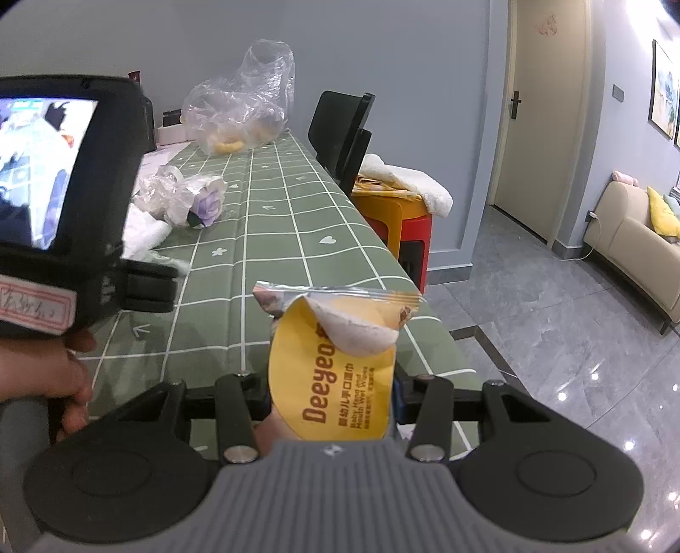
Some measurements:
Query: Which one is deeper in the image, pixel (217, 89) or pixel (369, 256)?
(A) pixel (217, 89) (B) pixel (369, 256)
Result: (A) pixel (217, 89)
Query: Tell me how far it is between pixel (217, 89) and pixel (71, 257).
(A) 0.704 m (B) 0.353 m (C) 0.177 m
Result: (A) 0.704 m
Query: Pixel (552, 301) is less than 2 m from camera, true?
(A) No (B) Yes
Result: (B) Yes
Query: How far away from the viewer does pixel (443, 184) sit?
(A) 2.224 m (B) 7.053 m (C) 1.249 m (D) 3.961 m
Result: (C) 1.249 m
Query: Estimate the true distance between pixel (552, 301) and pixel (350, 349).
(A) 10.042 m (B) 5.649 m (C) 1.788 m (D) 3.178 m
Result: (C) 1.788 m
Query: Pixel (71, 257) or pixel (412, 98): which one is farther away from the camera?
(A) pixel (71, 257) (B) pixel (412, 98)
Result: (B) pixel (412, 98)
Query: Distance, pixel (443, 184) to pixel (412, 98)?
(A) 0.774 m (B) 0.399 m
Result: (B) 0.399 m
